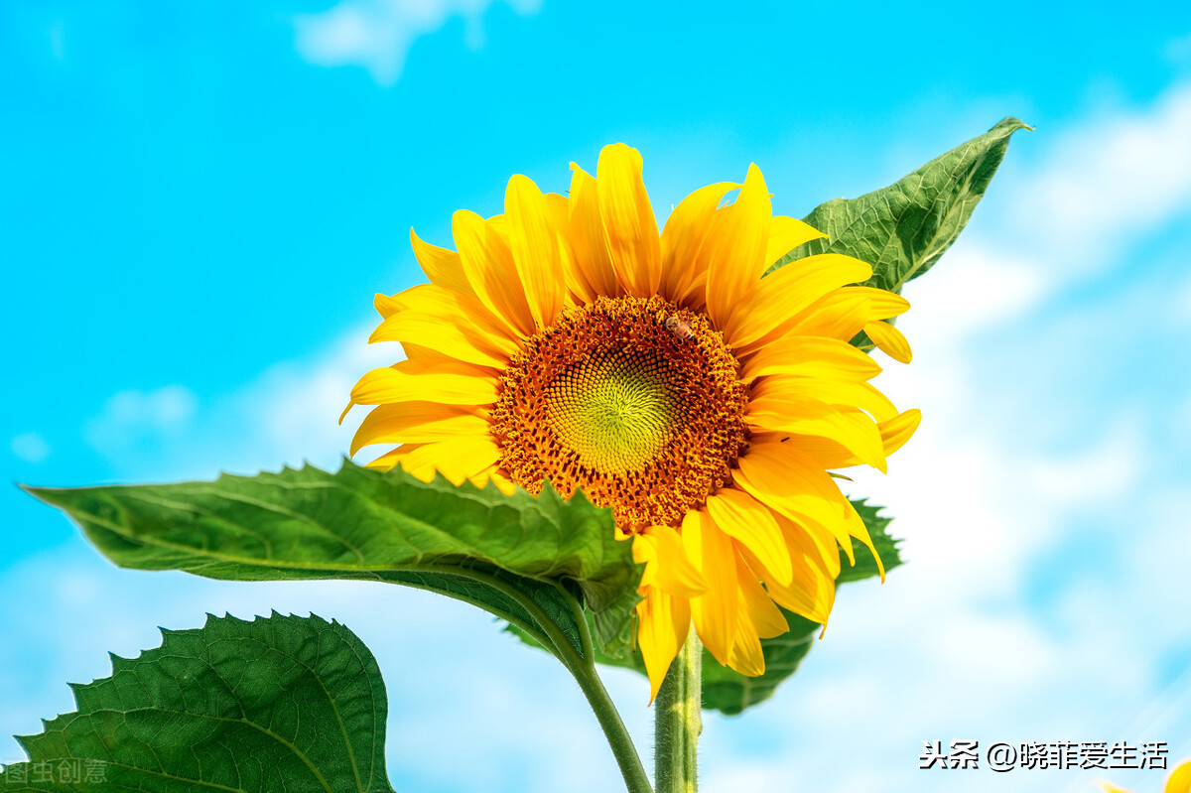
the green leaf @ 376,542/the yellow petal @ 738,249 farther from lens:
the yellow petal
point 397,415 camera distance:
516 mm
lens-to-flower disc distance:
536 mm
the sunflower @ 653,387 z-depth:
537 mm
